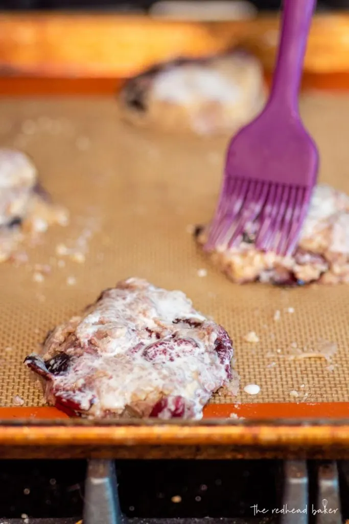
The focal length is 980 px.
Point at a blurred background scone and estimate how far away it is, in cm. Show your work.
Pixel: (196, 94)
Opposite edges: (118, 105), (264, 86)
Apparent span = sqrt((264 - 118)^2 + (105 - 86)^2) = 147 px
Real span: about 7.8 cm
Depth = focal length * real span / apparent span = 980 * 7.8 / 147 = 52.0 cm
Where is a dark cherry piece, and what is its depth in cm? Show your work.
Pixel: (165, 407)
Opposite edges: (151, 410), (185, 406)
Apparent span = sqrt((185 - 151)^2 + (410 - 406)^2) = 34 px
Real span: about 1.2 cm
Depth = focal length * real span / apparent span = 980 * 1.2 / 34 = 34.6 cm
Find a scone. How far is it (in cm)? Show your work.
Pixel: (134, 356)
Opposite edges: (27, 365), (232, 349)
Apparent span = sqrt((232 - 27)^2 + (365 - 349)^2) = 206 px
Real span: about 7.6 cm
Depth = focal length * real span / apparent span = 980 * 7.6 / 206 = 36.2 cm
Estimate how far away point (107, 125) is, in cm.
52.5
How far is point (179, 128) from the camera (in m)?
0.517
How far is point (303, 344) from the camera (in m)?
0.384
